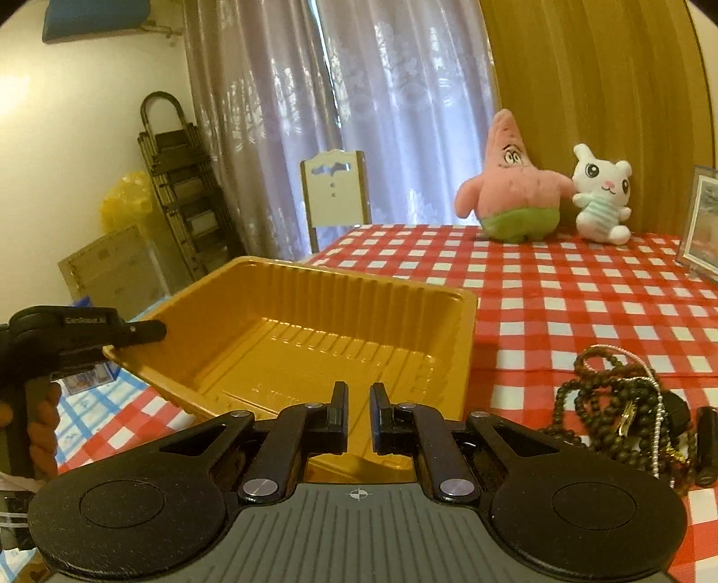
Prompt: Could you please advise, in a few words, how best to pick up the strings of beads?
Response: Gather them gently together, avoiding snags.

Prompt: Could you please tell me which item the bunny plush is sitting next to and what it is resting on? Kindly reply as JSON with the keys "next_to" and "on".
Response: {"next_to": "pink star-shaped plush", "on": "table with a red-and-white checked cloth"}

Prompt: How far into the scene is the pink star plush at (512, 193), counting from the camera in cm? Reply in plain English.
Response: The depth is 49 cm.

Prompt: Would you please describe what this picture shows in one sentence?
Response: A gripper is in front of a yellow-gold tray at a table with a red-and-white checked cloth, with two plush toys, a pile of beads, a pale chair and curtains also in view, while a hand holds another gripper-like device at the left.

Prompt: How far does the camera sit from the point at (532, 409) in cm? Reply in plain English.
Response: Close to 23 cm.

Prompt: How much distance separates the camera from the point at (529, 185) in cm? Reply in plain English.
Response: 48 cm from the camera.

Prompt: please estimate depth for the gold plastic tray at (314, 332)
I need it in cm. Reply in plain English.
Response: The camera is 36 cm from the gold plastic tray at (314, 332).

